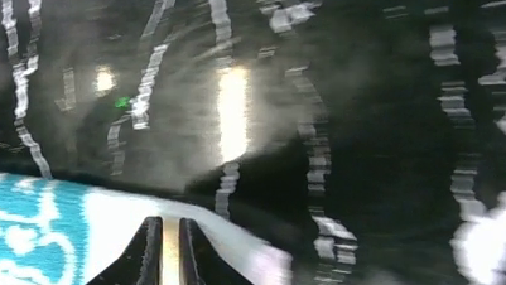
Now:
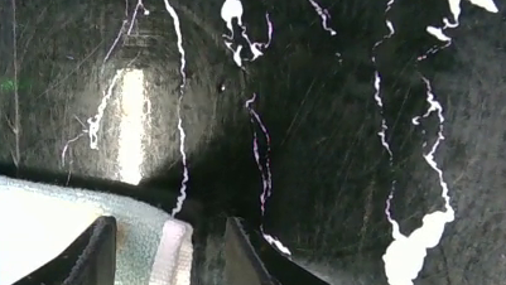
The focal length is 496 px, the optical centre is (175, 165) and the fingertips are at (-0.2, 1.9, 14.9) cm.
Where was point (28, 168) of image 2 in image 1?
[79, 154]
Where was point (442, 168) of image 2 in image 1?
out of view
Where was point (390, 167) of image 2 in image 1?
[458, 136]
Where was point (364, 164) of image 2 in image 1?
[427, 135]
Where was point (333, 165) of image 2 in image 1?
[393, 138]
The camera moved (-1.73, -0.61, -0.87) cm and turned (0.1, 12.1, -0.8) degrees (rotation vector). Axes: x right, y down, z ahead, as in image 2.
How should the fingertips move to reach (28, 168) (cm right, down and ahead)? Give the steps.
Same point in image 1: (79, 154)
Lens distortion: small
Without the rotation = (79, 154) rotated by (-0.1, -12.1, 0.8) degrees = (-36, 152)
Disparity in x = -36 − 28 = -64 px
Pixels from centre = -36 − 175 = -211 px
Depth = (focal length × move right − pixels from centre × move ahead) / disparity = (496 × (-1.73) − (-211) × (-0.87)) / (-64) = (-858.08 − 183.57) / (-64) = -1041.65 / (-64) = 16.3 cm
Right of the camera = (x − centre x) × depth / focal length = (28 − 175) × 16.3 / 496 = -4.8 cm
Down from the camera = (y − centre y) × depth / focal length = (168 − 165) × 16.3 / 496 = 0.1 cm
From the fingertips = (right, down, depth) − fingertips = (-4.8, 0.1, 16.3) − (-0.2, 1.9, 14.9) = (-4.6, -1.8, 1.4) cm
Would the fingertips close on that exact spot? no
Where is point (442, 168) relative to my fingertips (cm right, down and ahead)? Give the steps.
Same point in image 1: out of view, so can't triangulate
Depth by eye ≈ 13.1 cm
Right of the camera = (x − centre x) × depth / focal length = (442 − 175) × 13.1 / 496 = 7.1 cm
Down from the camera = (y − centre y) × depth / focal length = (168 − 165) × 13.1 / 496 = 0.1 cm
From the fingertips = (right, down, depth) − fingertips = (7.1, 0.1, 13.1) − (-0.2, 1.9, 14.9) = (7.3, -1.8, -1.8) cm
Would the fingertips close on that exact spot? no
